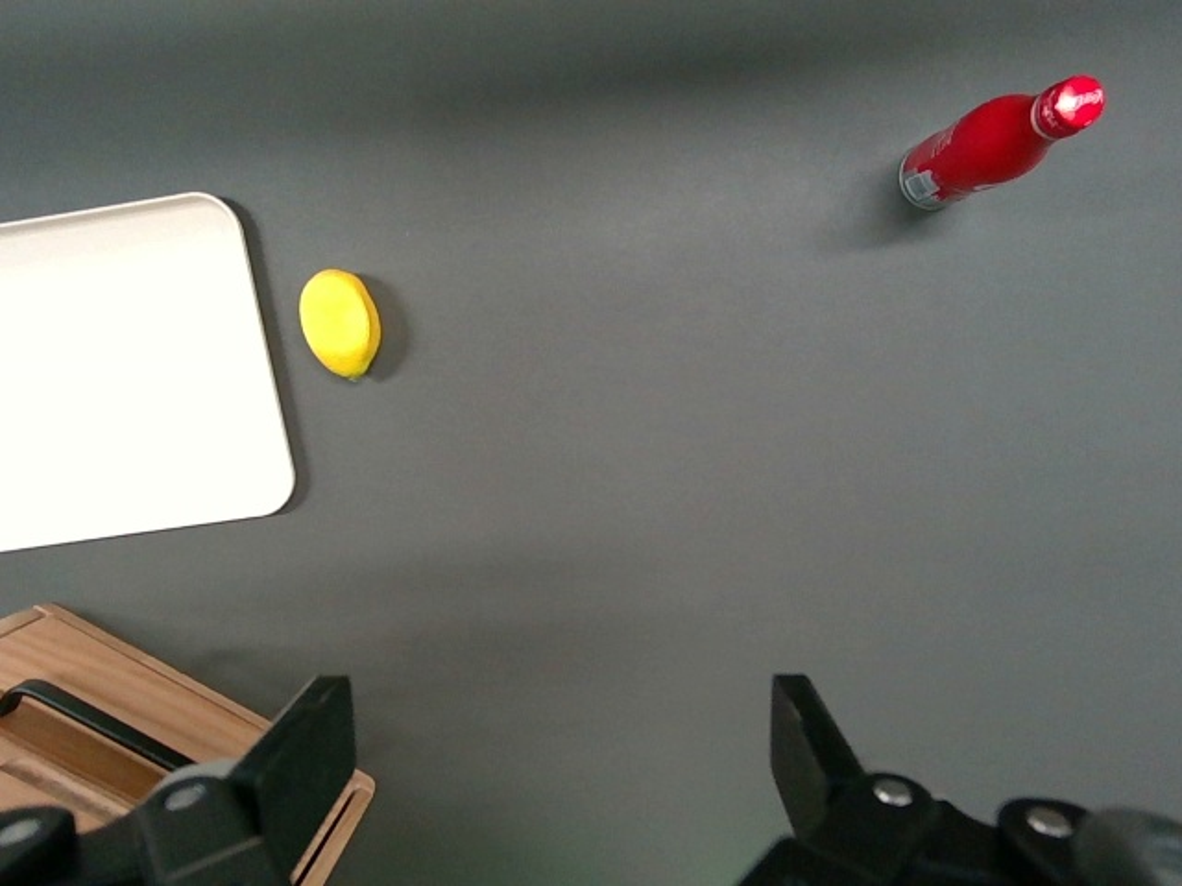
Question: If the red bottle at (1003, 137) and the black handle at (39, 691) were packed in a box in reverse order from how the photo shows them, which side would the red bottle at (1003, 137) be on, left or right?
1: right
2: left
Answer: 2: left

Question: Which is nearer to bumping into the top border of the picture: the yellow lemon or the red bottle at (1003, 137)?
1: the red bottle
2: the yellow lemon
Answer: 1: the red bottle

Question: Trimming a strip off just one side edge, which side, right or left, would you crop to cut out the red bottle at (1003, 137) but keep the yellow lemon?
1: left
2: right
Answer: 2: right

Question: To find the black handle in a copy of this photo flipped top-to-bottom, should you look on the left or right?
1: left
2: right
Answer: 1: left

Question: If the pale rectangular tray at (141, 416) were slid straight up to the top edge of the photo, would it still be in the left half?
1: yes
2: no
Answer: 1: yes

Question: If a scanner read this picture from top to bottom, which of the black handle or the yellow lemon would get scanned first?
1: the yellow lemon
2: the black handle
Answer: 1: the yellow lemon

